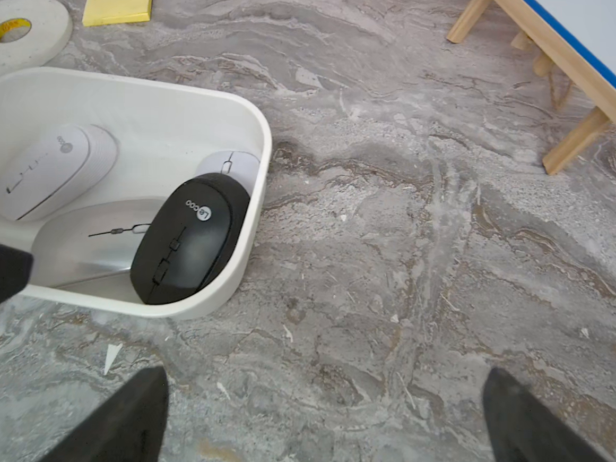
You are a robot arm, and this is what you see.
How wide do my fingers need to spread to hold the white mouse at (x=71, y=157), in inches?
2.4
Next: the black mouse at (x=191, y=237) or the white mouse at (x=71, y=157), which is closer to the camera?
black mouse
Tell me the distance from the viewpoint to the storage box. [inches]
12.8
